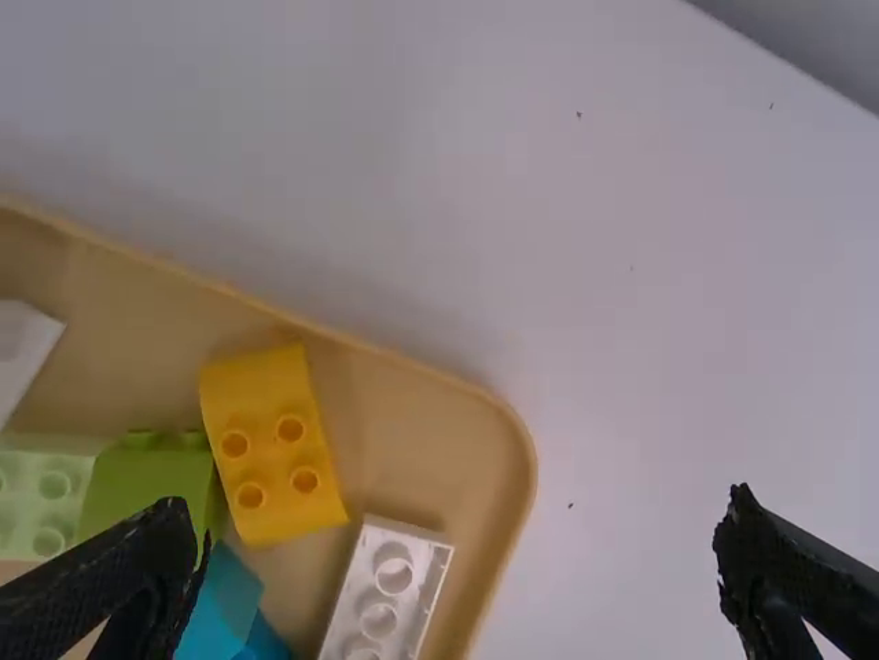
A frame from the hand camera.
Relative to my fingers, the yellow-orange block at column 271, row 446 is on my left.
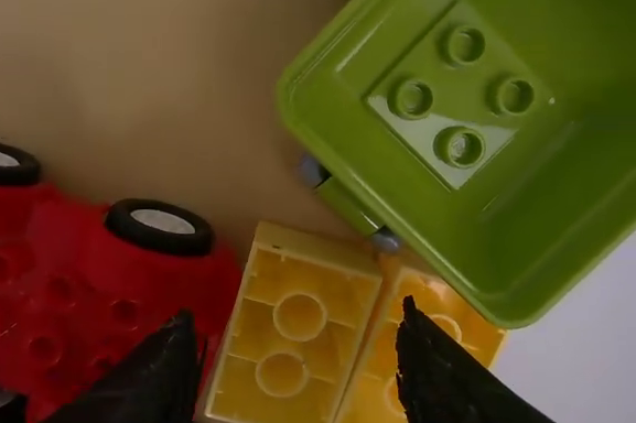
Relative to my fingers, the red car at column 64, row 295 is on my left.
